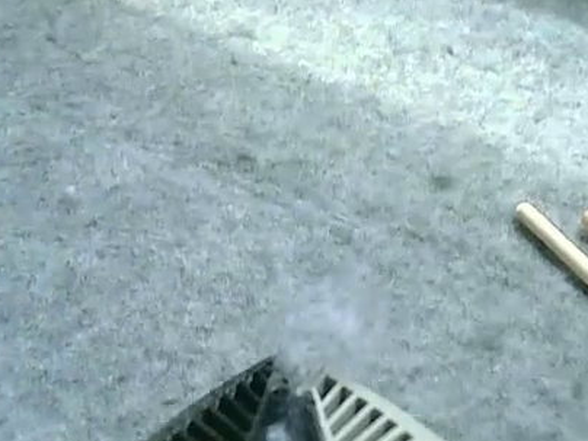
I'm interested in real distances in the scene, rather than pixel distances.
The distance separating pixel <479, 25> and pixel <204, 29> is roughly 111 mm.
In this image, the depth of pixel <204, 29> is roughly 271 mm.
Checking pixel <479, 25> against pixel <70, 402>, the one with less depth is pixel <70, 402>.
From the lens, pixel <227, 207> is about 220 mm away.
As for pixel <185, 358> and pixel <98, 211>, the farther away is pixel <98, 211>.
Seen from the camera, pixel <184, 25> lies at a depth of 273 mm.
